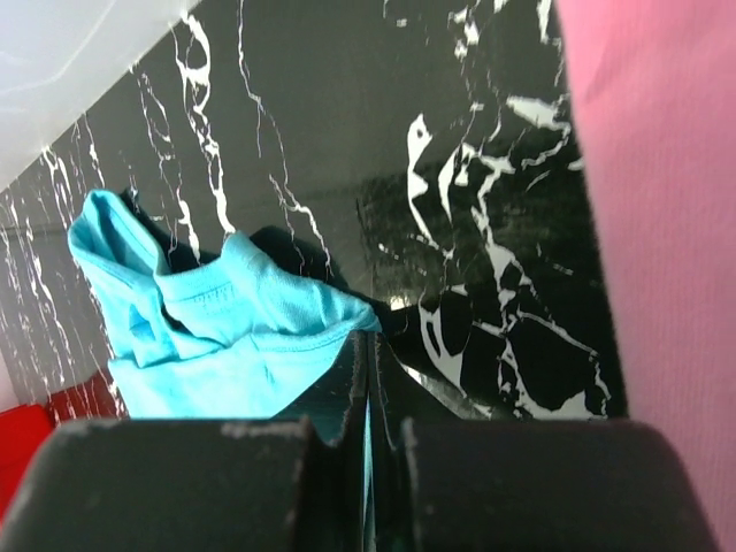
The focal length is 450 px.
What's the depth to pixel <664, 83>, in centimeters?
9cm
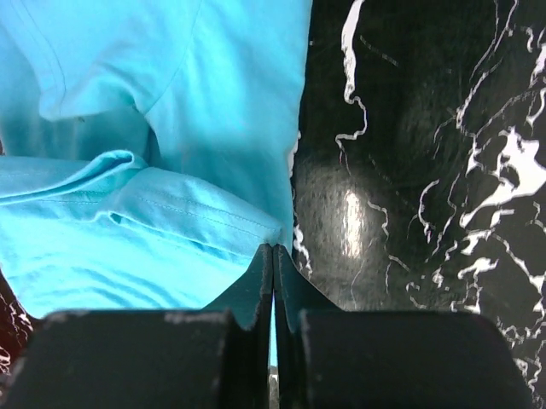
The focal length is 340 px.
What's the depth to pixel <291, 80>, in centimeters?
17cm
